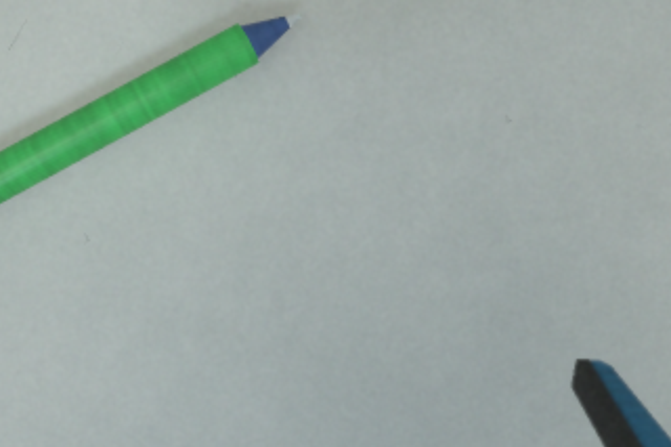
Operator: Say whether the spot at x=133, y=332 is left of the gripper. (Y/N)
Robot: Y
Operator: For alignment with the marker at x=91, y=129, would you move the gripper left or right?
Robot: left
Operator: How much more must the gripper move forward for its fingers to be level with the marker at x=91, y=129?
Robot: about 4 in
